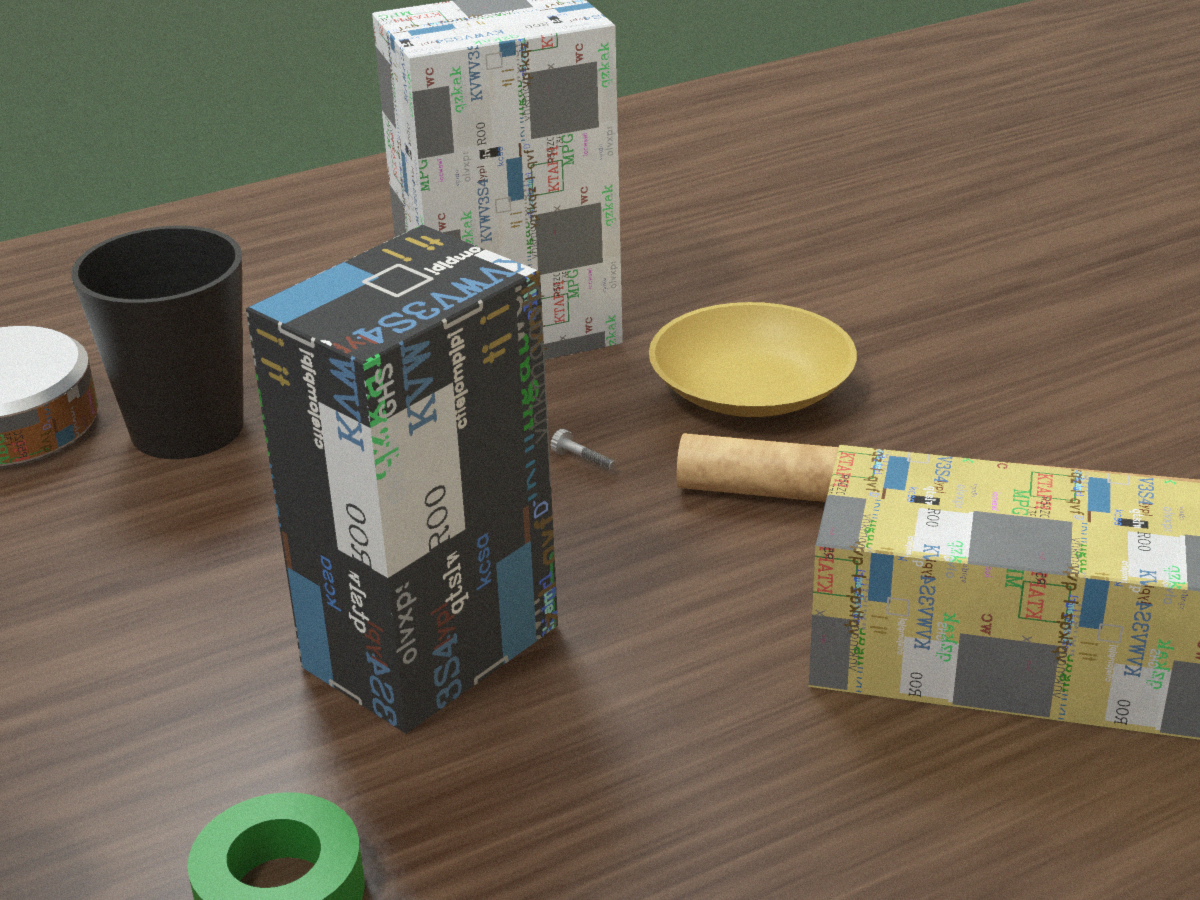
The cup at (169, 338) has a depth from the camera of 31.5 in.
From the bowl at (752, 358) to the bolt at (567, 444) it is 4.9 in.
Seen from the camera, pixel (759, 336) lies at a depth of 35.9 in.
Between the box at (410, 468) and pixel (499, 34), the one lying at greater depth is pixel (499, 34).
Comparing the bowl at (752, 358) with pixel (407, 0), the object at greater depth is pixel (407, 0).
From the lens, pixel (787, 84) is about 48.1 in away.
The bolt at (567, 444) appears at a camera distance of 32.8 in.
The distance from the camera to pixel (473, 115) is 32.7 in.
